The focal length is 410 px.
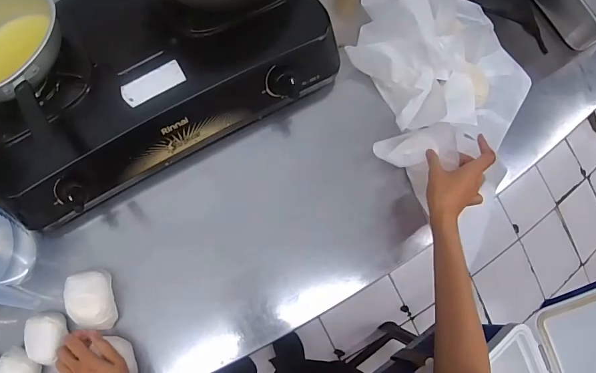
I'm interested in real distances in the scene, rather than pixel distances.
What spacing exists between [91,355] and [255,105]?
1.406ft

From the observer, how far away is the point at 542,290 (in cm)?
139.7

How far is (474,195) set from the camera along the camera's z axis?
21.22 inches

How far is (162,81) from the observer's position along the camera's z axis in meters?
0.540

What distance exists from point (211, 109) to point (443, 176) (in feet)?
1.088

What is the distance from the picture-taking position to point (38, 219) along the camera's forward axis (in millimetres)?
520

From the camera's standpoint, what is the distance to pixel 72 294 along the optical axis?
19.32 inches

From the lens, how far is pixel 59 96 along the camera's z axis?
0.533 metres

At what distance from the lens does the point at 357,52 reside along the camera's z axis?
655 millimetres

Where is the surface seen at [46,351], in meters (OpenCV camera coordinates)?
(-0.344, 0.234, 0.462)

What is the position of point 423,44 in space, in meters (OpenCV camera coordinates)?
(0.215, -0.230, 0.628)

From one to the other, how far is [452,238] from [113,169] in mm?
463

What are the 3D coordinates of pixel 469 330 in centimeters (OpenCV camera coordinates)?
(19.9, 15.2, 41.0)

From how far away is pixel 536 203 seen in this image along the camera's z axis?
4.953 feet

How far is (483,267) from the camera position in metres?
1.456
